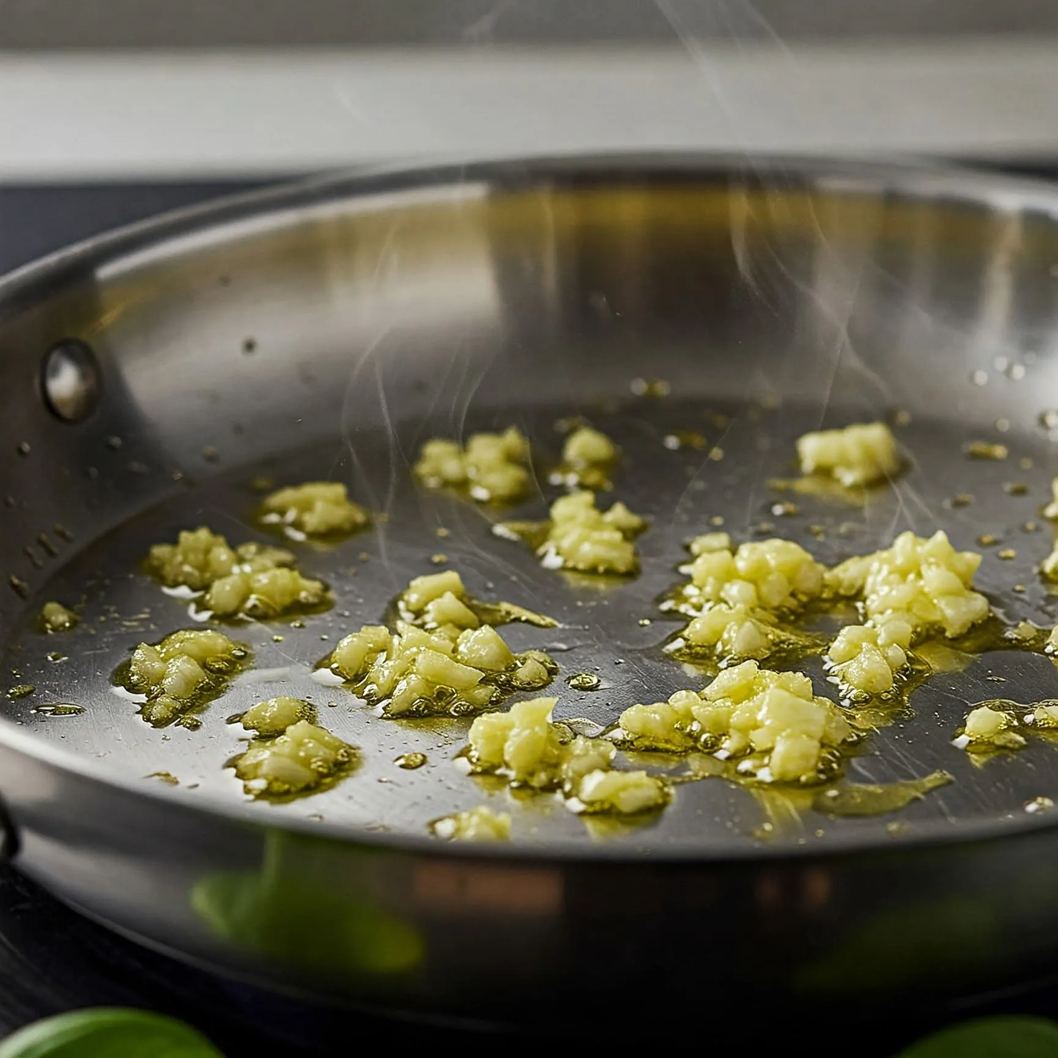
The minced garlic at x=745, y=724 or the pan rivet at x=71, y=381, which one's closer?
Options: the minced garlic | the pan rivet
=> the minced garlic
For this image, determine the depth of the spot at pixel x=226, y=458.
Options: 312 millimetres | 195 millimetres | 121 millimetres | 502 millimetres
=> 502 millimetres
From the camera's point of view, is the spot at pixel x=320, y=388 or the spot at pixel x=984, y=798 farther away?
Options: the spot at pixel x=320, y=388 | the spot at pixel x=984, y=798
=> the spot at pixel x=320, y=388
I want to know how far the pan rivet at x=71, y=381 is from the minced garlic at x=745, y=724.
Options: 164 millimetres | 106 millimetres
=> 164 millimetres
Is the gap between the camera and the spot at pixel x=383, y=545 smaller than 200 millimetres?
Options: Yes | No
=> No
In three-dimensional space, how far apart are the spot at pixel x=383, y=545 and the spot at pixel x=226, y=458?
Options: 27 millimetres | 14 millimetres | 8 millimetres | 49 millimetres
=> 49 millimetres
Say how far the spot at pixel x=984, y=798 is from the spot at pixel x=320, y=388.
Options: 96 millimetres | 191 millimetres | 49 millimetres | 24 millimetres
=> 191 millimetres
